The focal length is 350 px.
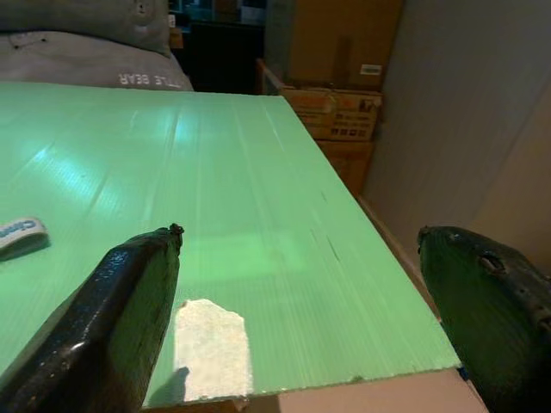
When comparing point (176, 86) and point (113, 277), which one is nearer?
point (113, 277)

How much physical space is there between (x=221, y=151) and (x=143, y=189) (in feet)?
0.340

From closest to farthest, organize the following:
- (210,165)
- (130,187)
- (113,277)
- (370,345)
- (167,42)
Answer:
(113,277) < (370,345) < (130,187) < (210,165) < (167,42)

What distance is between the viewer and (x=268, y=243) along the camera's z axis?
9.07 inches

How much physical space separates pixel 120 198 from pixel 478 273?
241 mm

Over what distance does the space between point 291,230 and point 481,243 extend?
0.172m

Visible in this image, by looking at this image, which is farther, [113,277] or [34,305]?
[34,305]

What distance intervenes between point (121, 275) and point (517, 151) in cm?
73.4

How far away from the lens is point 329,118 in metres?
0.949

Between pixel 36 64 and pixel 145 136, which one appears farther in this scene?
pixel 36 64

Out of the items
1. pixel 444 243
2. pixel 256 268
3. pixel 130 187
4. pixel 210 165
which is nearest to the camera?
pixel 444 243

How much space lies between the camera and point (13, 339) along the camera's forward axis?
14.8 cm

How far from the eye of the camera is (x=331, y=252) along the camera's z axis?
0.753 ft

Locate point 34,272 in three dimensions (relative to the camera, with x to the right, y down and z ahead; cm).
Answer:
(-12.9, 3.9, 18.1)

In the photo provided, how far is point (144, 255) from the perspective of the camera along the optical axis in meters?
0.075

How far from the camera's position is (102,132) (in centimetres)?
36.2

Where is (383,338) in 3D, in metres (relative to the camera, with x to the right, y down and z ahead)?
(0.053, 0.070, 0.172)

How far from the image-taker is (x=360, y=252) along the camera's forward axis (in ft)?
0.766

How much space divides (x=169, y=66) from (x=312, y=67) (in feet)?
1.191

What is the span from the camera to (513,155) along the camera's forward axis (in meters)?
0.635

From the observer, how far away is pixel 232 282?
0.638ft

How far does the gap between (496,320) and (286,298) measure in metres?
0.130

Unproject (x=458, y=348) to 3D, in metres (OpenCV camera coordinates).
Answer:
(0.044, 0.037, 0.084)
